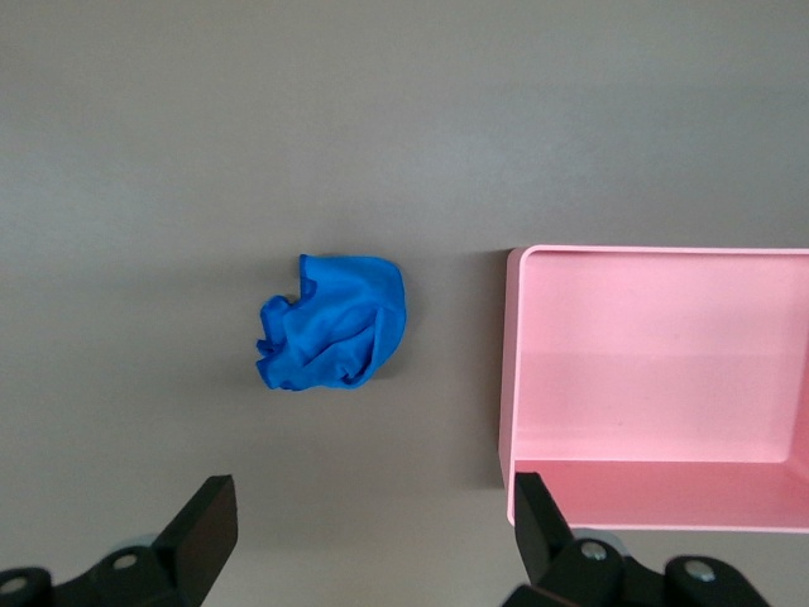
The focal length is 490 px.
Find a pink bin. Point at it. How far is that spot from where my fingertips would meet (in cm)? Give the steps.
Where the fingertips would meet: at (375, 483), depth ≈ 16.4 cm
Pink bin: at (655, 404), depth ≈ 49.8 cm
Ahead = object depth - fingertip depth = 49.8 - 16.4 = 33.4 cm
Right of the fingertips ≈ 26.5 cm
Down from the fingertips ≈ 4.1 cm
Straight-line distance = √(ahead² + right² + down²) = √(33.4² + 26.5² + 4.1²) = 42.8 cm
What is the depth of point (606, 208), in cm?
46.3
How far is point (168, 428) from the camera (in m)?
0.516
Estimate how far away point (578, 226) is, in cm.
46.7
